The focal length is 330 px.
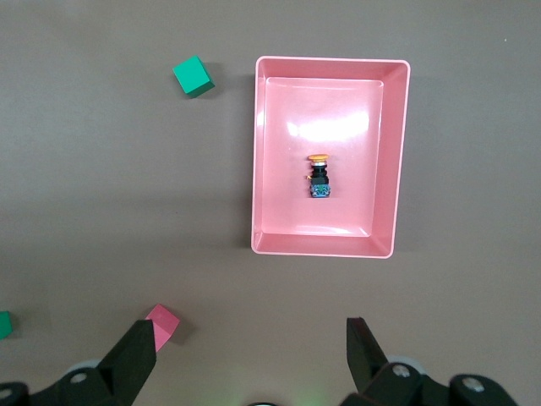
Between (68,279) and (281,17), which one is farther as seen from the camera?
(68,279)

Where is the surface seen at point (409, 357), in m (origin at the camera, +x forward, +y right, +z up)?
(0.690, 0.291, -0.325)

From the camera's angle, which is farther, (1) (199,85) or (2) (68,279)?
(2) (68,279)

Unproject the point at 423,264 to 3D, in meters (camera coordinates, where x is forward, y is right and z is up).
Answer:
(0.655, 0.303, -0.121)

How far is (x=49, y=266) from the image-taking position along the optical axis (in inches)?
27.01

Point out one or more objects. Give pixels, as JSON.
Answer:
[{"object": "bin", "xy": [261, 152]}]

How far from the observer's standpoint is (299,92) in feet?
2.001

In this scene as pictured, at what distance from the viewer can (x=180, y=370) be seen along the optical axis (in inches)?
28.17

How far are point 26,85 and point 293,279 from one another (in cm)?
64.6

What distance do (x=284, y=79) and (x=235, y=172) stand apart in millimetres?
196

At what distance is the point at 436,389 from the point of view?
0.102 m

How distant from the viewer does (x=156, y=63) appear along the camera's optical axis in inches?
24.01

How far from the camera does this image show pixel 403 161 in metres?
0.624

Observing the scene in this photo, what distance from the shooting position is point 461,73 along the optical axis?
59.3 cm

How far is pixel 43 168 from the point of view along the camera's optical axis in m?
0.651

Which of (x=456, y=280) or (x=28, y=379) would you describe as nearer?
(x=456, y=280)

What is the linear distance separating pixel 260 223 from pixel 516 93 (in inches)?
20.92

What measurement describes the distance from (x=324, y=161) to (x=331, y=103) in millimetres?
112
